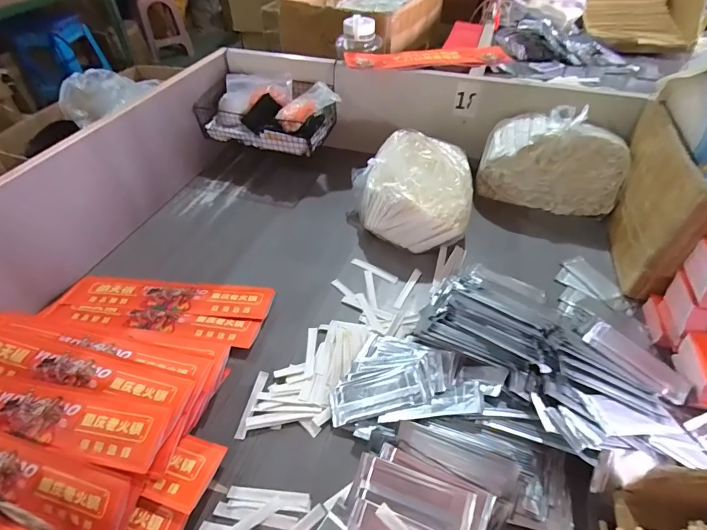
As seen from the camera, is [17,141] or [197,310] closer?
[197,310]

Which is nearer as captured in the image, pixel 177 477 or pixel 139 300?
pixel 177 477

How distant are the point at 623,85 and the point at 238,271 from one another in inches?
49.27

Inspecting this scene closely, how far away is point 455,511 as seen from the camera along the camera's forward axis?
0.41 m

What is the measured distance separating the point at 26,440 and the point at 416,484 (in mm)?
444

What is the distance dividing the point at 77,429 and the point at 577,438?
1.815 feet

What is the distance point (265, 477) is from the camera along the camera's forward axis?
0.47 metres

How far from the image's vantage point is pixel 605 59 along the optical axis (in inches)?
51.40

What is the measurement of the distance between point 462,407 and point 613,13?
5.718ft

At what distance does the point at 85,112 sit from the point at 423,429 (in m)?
0.94

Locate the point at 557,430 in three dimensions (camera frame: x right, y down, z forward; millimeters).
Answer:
(214, 175, 418)

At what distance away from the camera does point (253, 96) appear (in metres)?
0.85

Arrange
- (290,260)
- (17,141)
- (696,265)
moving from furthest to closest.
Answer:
(17,141), (290,260), (696,265)

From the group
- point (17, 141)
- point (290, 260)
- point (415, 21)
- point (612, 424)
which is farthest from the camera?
point (415, 21)

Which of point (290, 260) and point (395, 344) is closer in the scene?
point (395, 344)

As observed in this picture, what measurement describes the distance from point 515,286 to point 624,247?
20.6cm

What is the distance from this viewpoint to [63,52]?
6.686 ft

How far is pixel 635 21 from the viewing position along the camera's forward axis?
56.78 inches

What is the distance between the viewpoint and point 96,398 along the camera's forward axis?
1.572 feet

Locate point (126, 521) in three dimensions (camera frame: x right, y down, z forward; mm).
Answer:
(-240, 272, 420)

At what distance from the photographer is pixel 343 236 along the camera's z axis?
0.76 meters

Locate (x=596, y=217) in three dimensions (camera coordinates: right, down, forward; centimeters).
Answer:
(48.2, -9.3, 78.7)

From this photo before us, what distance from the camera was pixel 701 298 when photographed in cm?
51.3
